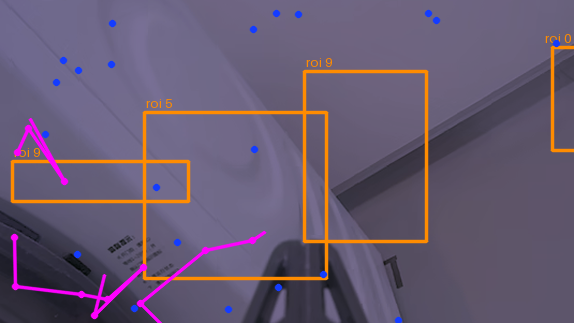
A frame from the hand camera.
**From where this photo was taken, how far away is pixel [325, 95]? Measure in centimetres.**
91.8cm

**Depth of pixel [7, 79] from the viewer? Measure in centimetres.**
31.5cm

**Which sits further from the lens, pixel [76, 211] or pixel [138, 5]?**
pixel [138, 5]

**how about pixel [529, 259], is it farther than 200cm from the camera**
no

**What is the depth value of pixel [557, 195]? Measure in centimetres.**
77.3cm

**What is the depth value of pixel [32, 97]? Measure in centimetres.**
31.9cm

